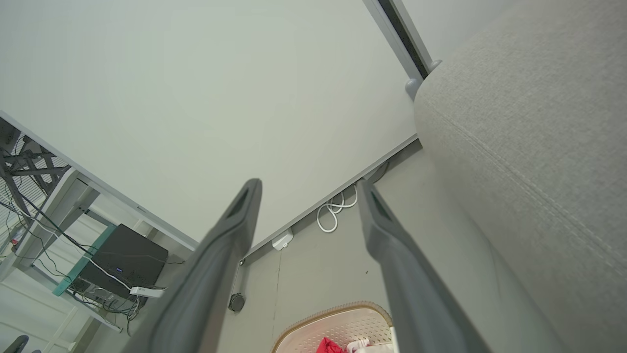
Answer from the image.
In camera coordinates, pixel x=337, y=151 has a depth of 773 mm.
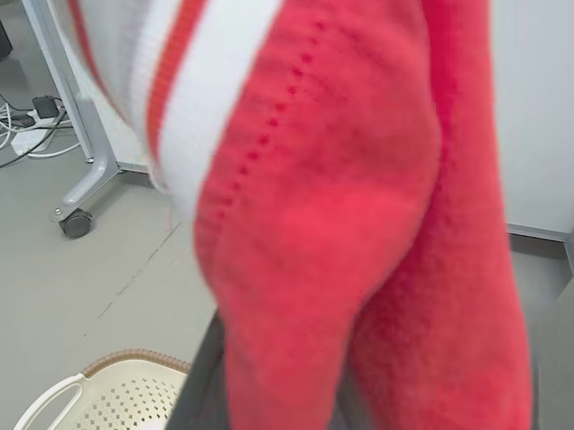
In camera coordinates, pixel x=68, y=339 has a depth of 639 mm.
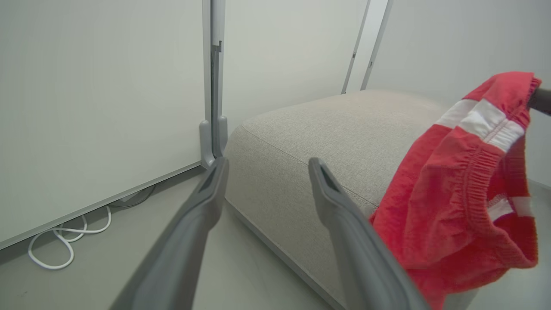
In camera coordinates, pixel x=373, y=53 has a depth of 1261 mm.
